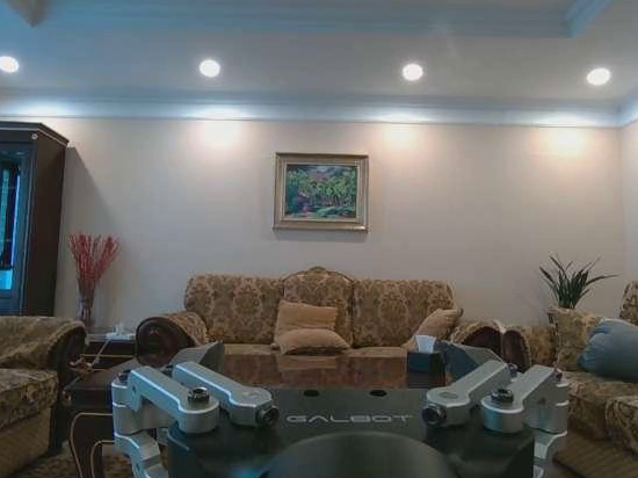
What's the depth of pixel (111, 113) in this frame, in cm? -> 399.0
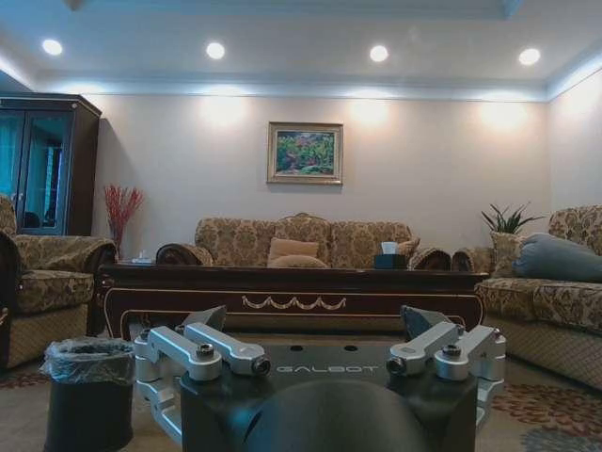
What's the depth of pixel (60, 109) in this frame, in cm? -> 353.5
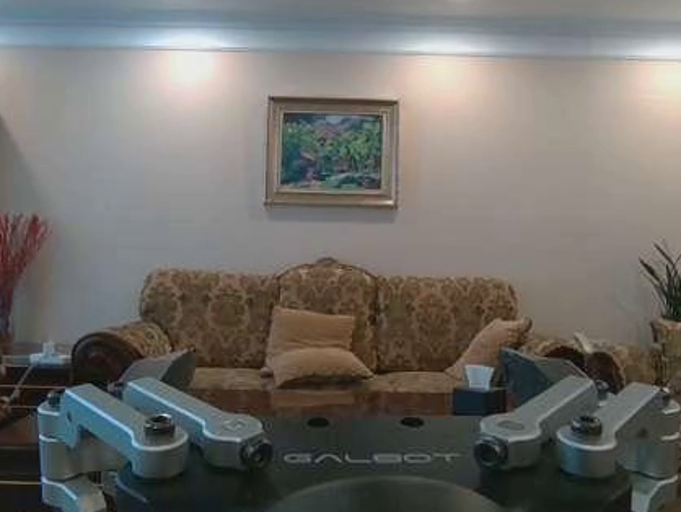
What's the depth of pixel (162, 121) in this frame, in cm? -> 386.9
